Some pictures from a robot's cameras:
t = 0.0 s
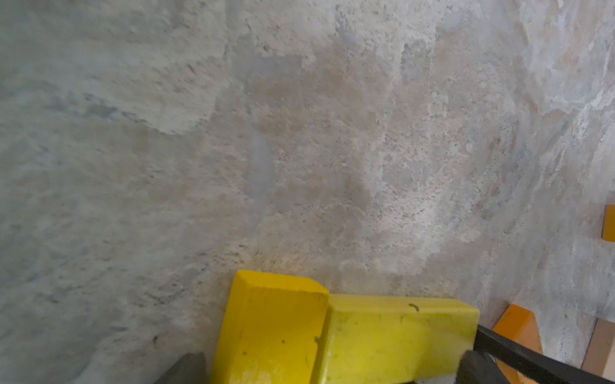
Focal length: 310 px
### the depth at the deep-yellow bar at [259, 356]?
~8.9 cm.

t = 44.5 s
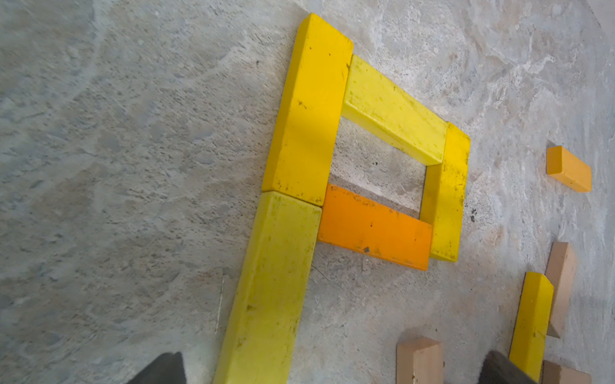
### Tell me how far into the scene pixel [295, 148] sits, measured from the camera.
~14.6 cm.

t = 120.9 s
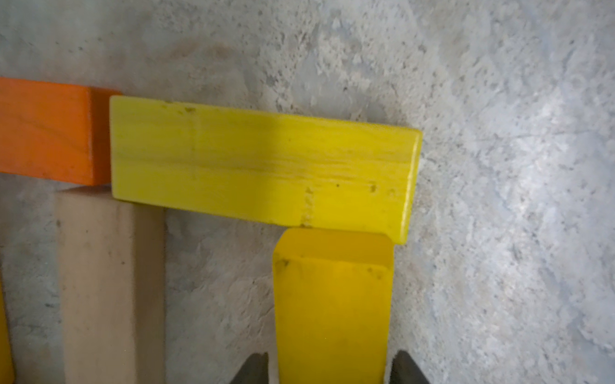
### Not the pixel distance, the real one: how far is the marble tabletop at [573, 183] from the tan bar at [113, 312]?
~14.3 cm.

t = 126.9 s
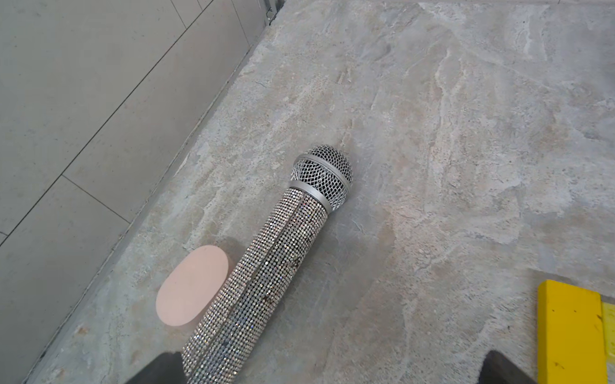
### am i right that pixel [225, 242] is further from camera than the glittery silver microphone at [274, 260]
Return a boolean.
True

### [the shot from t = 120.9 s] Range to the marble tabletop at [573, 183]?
~8.1 cm.

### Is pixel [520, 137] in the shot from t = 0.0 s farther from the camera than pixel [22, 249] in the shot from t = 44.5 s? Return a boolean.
True

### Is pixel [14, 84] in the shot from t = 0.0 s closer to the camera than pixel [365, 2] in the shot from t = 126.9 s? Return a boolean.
True

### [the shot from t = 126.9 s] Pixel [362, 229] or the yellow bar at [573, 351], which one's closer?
The yellow bar at [573, 351].

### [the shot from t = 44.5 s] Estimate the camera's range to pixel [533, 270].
~28.6 cm.

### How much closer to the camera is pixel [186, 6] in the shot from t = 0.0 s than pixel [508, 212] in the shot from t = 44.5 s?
18.3 cm.

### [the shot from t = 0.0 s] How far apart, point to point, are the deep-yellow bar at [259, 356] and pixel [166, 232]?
~4.2 cm.

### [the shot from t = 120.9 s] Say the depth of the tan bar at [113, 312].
~10.4 cm.

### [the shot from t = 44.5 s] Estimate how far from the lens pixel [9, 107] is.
~10.8 cm.

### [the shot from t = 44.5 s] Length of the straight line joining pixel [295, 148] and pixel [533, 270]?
~28.1 cm.

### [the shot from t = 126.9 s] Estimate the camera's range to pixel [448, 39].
~33.6 cm.

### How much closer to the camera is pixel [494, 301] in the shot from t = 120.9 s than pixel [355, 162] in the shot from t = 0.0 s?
2.5 cm.

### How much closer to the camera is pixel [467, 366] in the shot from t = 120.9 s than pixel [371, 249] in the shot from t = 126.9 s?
13.9 cm.

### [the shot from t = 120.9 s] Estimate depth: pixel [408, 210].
~7.7 cm.

